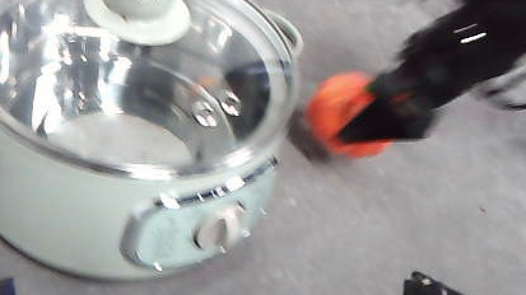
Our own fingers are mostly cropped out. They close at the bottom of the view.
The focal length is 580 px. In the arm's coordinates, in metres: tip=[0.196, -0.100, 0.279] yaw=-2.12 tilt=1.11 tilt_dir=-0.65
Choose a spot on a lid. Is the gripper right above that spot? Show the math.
Lid: at (133, 24)
Going straight down, the gripper lands: below the image
Error right in the image ≈ -0.032 m
Error up in the image ≈ 0.253 m
Image right, in the arm's axes = (cos(yaw), sin(yaw)) = (cos(-2.12), sin(-2.12)) = (-0.522, -0.853)
Image up, in the arm's axes = (-sin(yaw), cos(yaw)) = (0.853, -0.522)
Move = error right × image right + error up × image up = -0.032 × (-0.522, -0.853) + 0.253 × (0.853, -0.522) = (0.233, -0.105) m
Goal = tip + move = (0.196, -0.100) + (0.233, -0.105) = (0.429, -0.205) m
Distance to move = √(0.233² + (-0.105)²) = 0.256 m
Lined up (within 0.02 m)? 0.256 ≥ 0.02, so no
